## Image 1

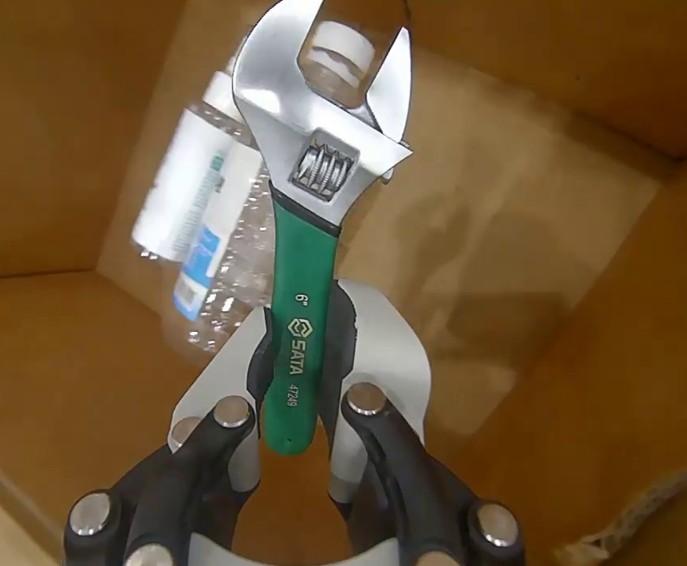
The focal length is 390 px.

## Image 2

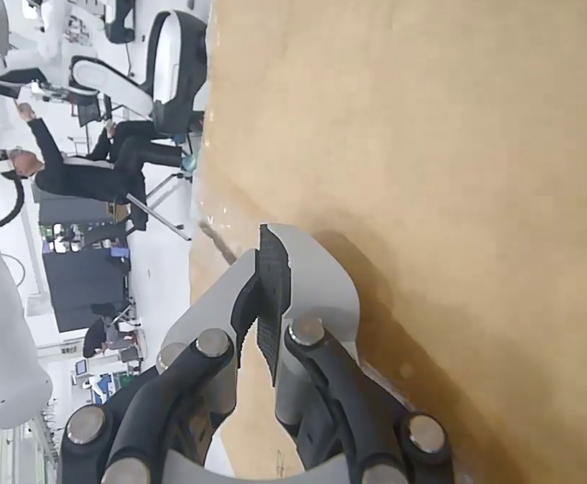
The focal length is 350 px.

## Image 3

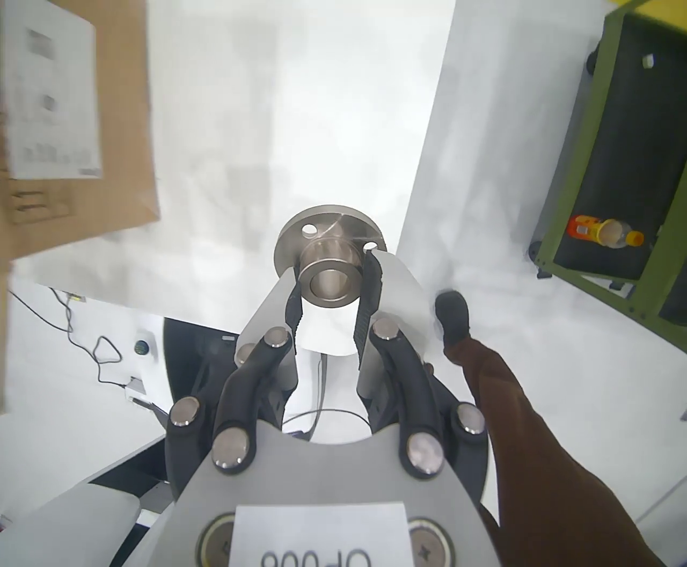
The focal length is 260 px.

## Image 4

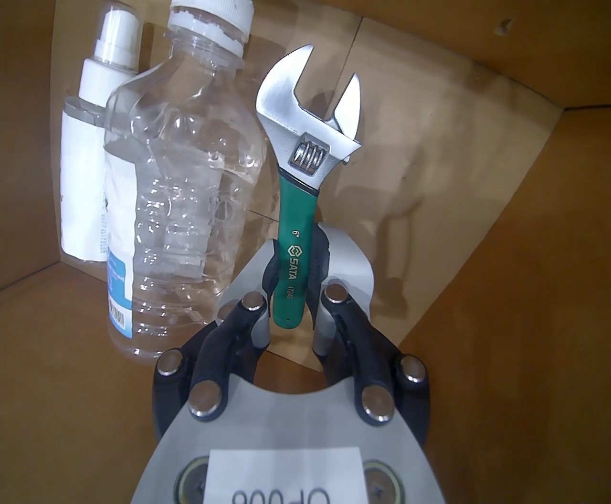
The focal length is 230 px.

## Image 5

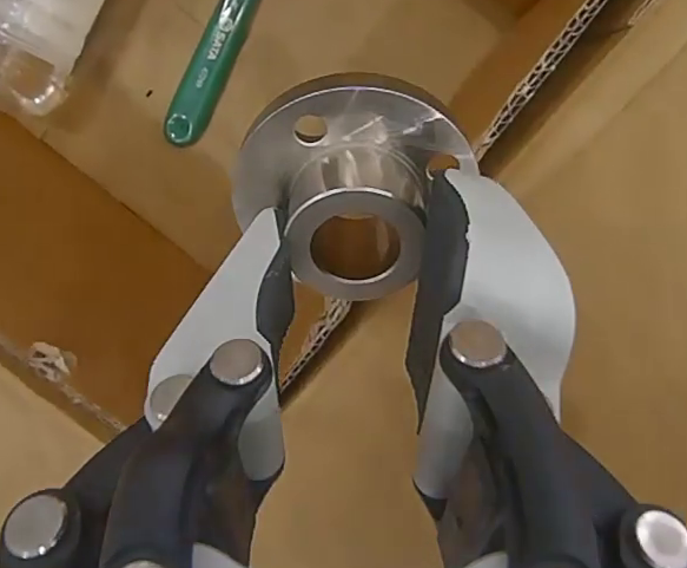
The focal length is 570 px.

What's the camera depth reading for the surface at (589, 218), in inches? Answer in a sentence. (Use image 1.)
The range from the camera to the surface at (589, 218) is 7.5 inches.
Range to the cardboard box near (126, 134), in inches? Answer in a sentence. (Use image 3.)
The cardboard box near (126, 134) appears at a camera distance of 9.8 inches.
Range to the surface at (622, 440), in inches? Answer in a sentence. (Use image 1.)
The surface at (622, 440) is at a depth of 4.5 inches.
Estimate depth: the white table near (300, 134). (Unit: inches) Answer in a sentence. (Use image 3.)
The estimated depth of the white table near (300, 134) from the camera is 10.2 inches.
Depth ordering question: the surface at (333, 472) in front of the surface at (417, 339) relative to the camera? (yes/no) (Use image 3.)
yes
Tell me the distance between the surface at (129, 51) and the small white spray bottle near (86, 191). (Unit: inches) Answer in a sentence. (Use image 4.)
In the real scene, the surface at (129, 51) and the small white spray bottle near (86, 191) are separated by 2.8 inches, point to point.
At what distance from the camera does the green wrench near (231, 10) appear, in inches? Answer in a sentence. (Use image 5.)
The distance between the lens and the green wrench near (231, 10) is 11.2 inches.
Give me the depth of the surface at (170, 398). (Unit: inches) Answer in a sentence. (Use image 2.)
The surface at (170, 398) sits 2.7 inches from the camera.
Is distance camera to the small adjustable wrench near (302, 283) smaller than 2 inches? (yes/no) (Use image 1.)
no
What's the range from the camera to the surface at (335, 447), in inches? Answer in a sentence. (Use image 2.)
From where the picture was taken, the surface at (335, 447) is about 2.8 inches away.
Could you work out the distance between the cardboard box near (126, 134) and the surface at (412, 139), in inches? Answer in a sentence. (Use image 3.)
A straight line from the cardboard box near (126, 134) to the surface at (412, 139) would be 11.4 inches long.
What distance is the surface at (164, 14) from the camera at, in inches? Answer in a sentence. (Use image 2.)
The depth of the surface at (164, 14) is 66.9 inches.
